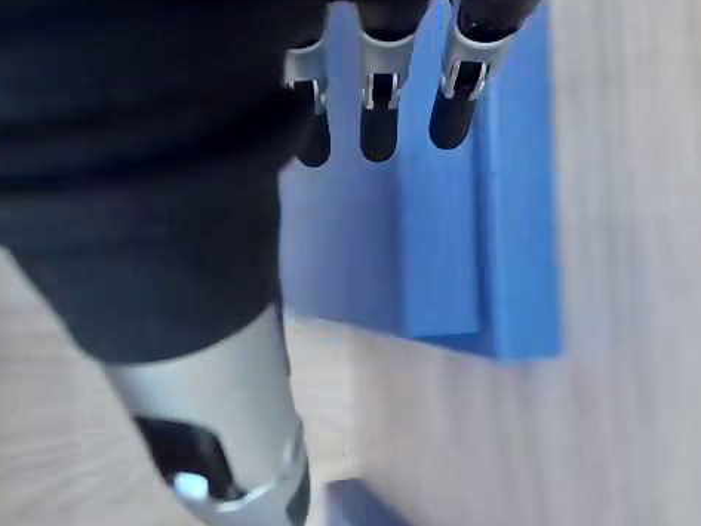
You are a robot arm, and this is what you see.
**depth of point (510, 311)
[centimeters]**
20.5

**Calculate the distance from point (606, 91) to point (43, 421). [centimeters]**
39.9

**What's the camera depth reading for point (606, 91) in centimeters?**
18.2

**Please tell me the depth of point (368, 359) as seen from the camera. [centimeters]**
39.2

